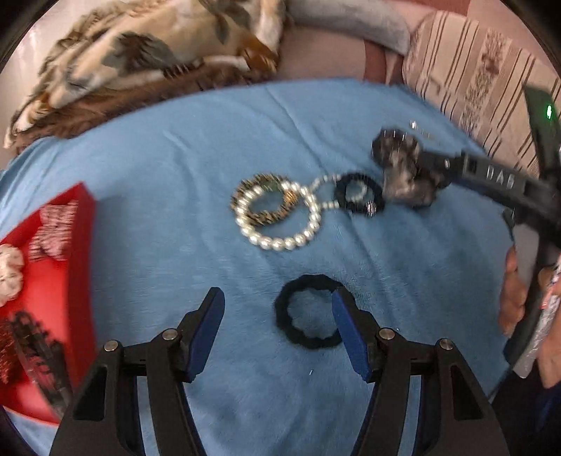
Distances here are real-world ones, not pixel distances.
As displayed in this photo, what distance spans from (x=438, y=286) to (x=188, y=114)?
39.9cm

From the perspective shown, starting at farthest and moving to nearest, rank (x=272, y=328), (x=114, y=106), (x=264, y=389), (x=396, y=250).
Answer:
(x=114, y=106), (x=396, y=250), (x=272, y=328), (x=264, y=389)

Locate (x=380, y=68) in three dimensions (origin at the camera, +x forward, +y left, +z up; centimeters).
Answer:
(42.8, -29.2, 48.1)

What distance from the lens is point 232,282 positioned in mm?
153

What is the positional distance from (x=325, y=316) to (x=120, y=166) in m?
0.292

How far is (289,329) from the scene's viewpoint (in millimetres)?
136

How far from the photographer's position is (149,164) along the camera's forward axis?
218 mm

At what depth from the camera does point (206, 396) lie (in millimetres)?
104

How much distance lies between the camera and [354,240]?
7.03 inches

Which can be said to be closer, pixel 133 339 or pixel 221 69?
pixel 133 339

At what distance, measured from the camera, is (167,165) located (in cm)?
21.7

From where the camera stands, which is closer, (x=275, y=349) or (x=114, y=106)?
(x=275, y=349)

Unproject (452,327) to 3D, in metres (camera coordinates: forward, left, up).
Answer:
(0.131, -0.152, -0.081)

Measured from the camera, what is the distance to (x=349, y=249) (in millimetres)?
173

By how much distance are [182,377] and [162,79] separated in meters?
0.466

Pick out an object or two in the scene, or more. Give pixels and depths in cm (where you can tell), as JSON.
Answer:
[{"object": "blue blanket", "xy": [175, 168], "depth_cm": 21.4}, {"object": "gold-and-black patterned tie", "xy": [259, 196]}, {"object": "plain black hair tie", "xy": [291, 333]}]

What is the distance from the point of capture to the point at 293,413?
0.102 metres

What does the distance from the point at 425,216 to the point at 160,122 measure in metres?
0.394
